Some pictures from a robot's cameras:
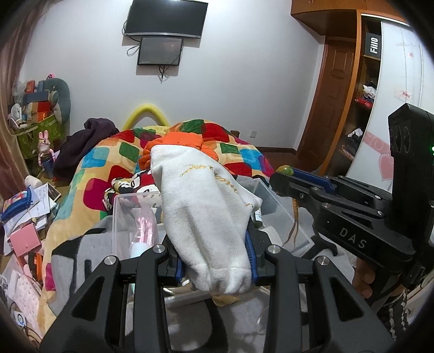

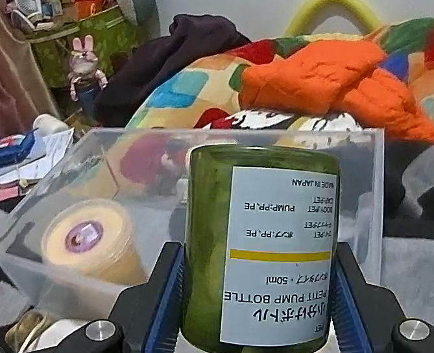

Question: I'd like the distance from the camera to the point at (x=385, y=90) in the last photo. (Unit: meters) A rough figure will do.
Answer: It's about 0.5 m away.

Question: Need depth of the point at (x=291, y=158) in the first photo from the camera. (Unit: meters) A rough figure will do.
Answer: About 2.4 m from the camera.

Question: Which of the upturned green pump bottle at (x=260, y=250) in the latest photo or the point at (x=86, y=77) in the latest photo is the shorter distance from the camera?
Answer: The nearer one is the upturned green pump bottle at (x=260, y=250) in the latest photo.

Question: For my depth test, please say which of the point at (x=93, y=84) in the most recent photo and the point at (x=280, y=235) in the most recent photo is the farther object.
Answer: The point at (x=93, y=84) in the most recent photo, by depth.

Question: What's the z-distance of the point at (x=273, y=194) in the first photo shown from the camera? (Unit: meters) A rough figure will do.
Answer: That's 0.3 m.

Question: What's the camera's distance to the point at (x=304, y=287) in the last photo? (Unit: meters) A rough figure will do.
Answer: That's 0.1 m.

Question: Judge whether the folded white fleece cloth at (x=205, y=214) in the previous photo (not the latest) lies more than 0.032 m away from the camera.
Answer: yes

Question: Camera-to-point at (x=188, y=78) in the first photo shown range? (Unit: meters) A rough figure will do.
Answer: Roughly 1.4 m.

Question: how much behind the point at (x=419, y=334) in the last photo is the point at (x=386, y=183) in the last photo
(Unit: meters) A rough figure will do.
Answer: Roughly 0.3 m farther from the camera.

